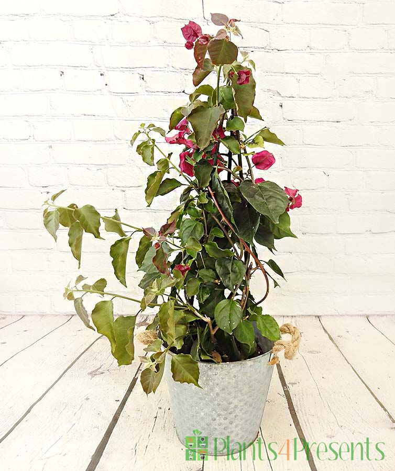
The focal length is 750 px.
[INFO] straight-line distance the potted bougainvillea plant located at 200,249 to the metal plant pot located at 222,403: 23.9 cm
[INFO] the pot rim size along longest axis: 15.3 cm
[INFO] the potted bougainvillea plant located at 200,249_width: 36.6 cm
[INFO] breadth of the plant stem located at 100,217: 0.3 cm
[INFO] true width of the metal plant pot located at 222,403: 17.7 cm
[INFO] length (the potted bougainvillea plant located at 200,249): 64.4 cm
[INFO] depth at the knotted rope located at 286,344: 115.6 cm
